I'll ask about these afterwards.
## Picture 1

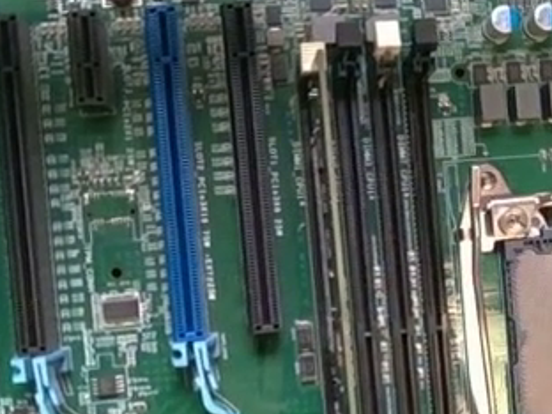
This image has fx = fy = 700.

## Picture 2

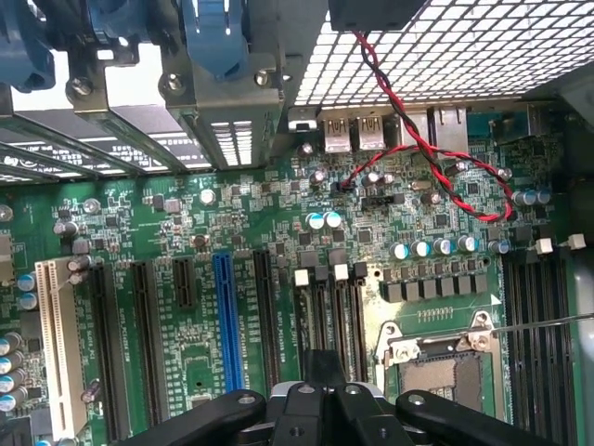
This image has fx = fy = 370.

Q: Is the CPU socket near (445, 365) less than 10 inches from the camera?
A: Yes.
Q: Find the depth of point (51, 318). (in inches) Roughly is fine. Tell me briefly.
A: The z-distance from the camera to point (51, 318) is 7 inches.
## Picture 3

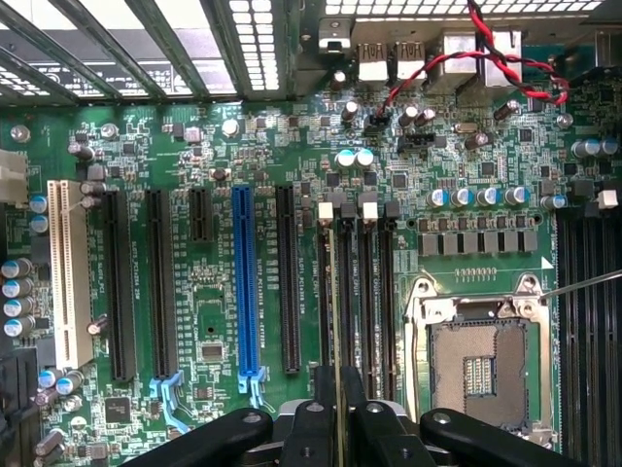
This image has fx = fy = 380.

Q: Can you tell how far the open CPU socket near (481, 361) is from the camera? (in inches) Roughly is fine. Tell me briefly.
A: Along the camera's viewing axis, the open CPU socket near (481, 361) is 8 inches out.
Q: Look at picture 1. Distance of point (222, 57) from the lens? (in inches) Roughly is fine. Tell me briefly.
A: The distance between the lens and point (222, 57) is 8 inches.
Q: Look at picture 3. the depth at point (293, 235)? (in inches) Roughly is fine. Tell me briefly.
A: Point (293, 235) has a depth from the camera of 7 inches.
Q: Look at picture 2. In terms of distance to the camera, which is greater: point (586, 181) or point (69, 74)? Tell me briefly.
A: Between point (586, 181) and point (69, 74), the one lying at greater depth is point (586, 181).
